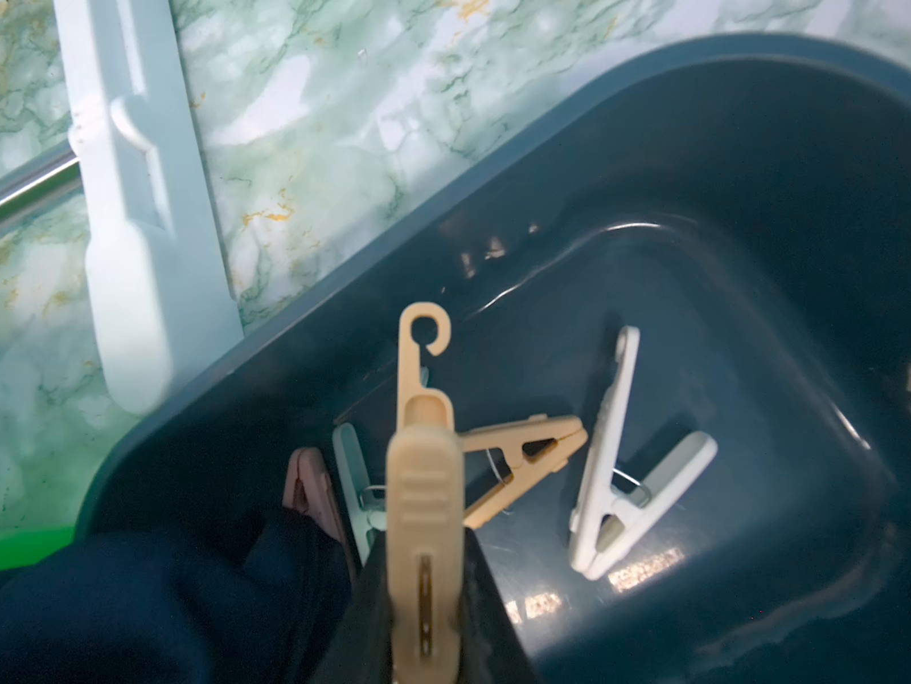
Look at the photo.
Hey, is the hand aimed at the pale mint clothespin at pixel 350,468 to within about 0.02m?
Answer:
no
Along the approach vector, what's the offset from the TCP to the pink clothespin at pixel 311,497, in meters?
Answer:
0.040m
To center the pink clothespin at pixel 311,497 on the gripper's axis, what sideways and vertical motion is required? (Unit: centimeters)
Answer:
left: 3.8cm / down: 2.8cm
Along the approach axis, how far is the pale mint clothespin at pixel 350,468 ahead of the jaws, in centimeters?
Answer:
4.6cm
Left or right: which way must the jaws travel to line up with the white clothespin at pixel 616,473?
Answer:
right
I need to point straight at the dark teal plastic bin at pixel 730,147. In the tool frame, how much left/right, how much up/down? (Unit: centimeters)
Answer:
right: 8.8cm / up: 8.4cm
